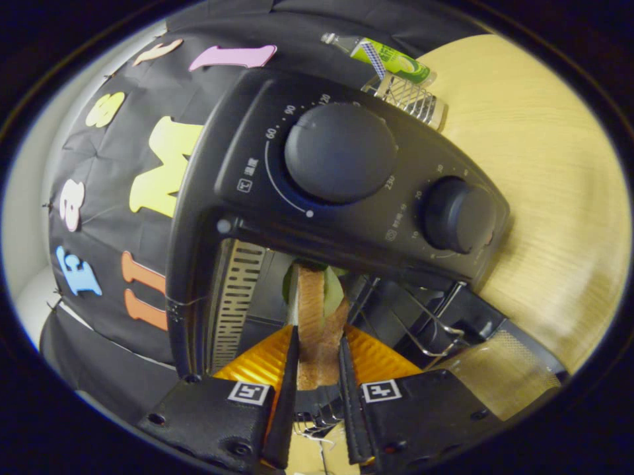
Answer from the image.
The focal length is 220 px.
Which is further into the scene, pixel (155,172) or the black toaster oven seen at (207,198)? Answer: pixel (155,172)
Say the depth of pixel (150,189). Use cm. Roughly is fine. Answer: 53 cm
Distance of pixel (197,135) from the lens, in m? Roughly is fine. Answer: 0.50 m
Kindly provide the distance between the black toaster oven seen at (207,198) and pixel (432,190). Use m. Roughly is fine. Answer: 0.08 m
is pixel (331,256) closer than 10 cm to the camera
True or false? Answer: true
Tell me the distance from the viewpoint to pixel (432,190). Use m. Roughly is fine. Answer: 0.07 m
